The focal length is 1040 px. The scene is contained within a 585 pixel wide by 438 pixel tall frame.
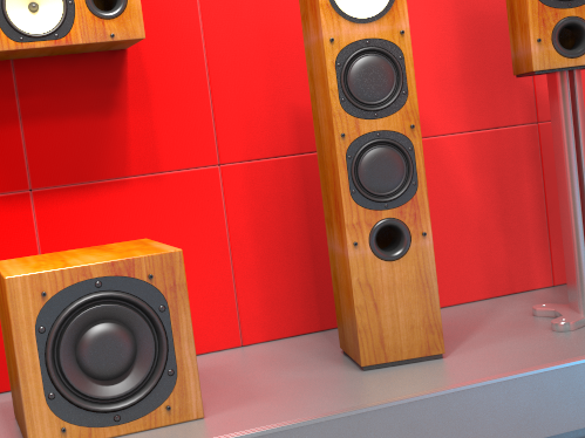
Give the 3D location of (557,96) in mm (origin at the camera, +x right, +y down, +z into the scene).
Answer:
(661, -306, 2597)

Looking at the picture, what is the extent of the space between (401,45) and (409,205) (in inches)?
14.4

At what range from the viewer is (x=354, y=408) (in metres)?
2.11

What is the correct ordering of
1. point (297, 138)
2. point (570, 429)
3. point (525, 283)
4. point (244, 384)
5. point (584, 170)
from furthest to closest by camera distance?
point (525, 283) → point (297, 138) → point (584, 170) → point (244, 384) → point (570, 429)

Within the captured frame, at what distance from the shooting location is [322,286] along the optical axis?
115 inches

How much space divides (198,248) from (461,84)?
3.00ft

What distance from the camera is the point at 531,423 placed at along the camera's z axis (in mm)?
2240

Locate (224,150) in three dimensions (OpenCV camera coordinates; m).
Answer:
(-0.18, -0.18, 2.80)

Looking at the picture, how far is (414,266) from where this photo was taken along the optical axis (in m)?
2.41

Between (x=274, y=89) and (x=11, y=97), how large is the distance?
699 millimetres

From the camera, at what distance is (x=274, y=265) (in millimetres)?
2860

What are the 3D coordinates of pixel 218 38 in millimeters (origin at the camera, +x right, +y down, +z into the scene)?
(-197, -484, 2777)

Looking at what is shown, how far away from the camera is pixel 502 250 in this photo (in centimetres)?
310

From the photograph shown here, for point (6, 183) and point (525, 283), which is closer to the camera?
point (6, 183)

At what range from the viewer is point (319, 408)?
2.15 metres

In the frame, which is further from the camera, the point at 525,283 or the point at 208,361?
the point at 525,283

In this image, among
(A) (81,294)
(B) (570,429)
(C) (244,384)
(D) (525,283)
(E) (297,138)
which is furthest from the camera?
(D) (525,283)

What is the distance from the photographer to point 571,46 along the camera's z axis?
2.74 metres

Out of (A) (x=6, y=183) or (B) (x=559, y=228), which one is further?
(B) (x=559, y=228)

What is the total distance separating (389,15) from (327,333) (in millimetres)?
949

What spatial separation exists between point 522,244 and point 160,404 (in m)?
1.41

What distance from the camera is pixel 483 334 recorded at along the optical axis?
264cm

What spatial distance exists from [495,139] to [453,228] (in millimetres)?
296
